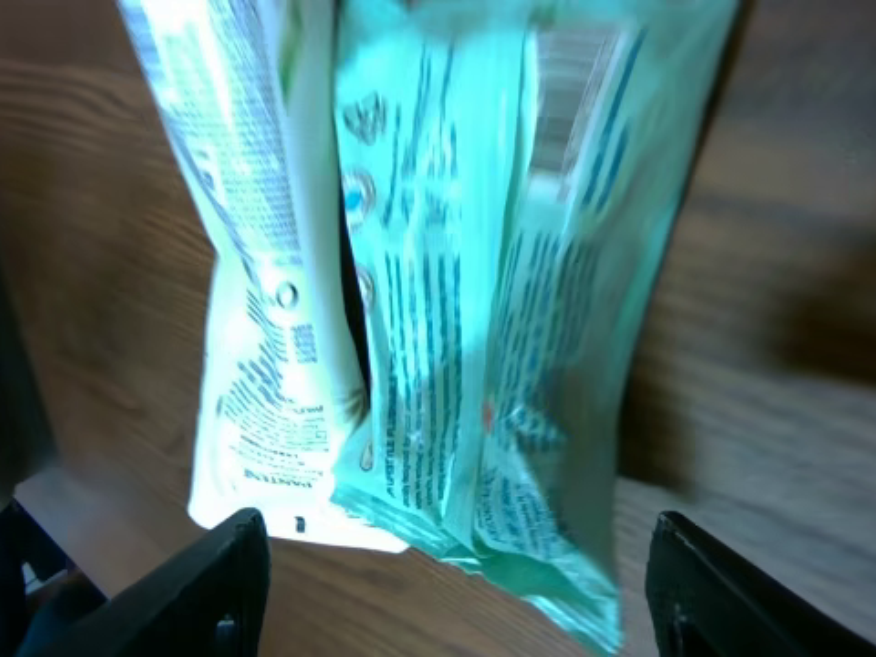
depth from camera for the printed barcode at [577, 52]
89mm.
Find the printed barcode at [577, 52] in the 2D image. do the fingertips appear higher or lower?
Lower.
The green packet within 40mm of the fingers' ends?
Nope.
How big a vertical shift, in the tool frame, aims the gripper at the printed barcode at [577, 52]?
Up 72mm.
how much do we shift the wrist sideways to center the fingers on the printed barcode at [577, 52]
Right 18mm.
